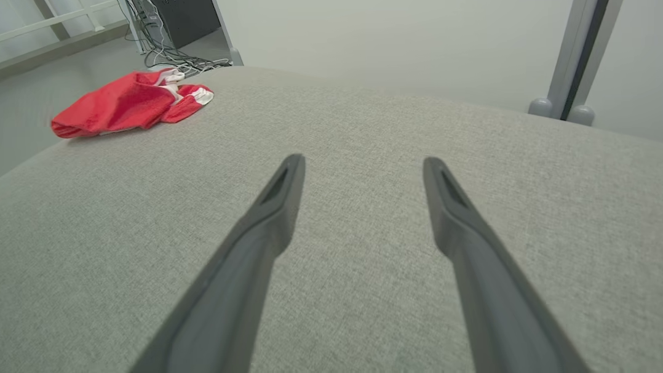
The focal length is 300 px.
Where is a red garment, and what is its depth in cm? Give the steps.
Position in the image: (140, 101)
Opposite edges: (127, 74), (134, 127)
Span in the image = sqrt((134 - 127)^2 + (127 - 74)^2) = 53 px
Real span: about 7.0 cm
Depth = focal length * real span / span in the image = 300 * 7.0 / 53 = 39.6 cm
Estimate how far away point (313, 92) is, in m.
0.436
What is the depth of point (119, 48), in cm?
231.2
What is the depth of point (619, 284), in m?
0.170
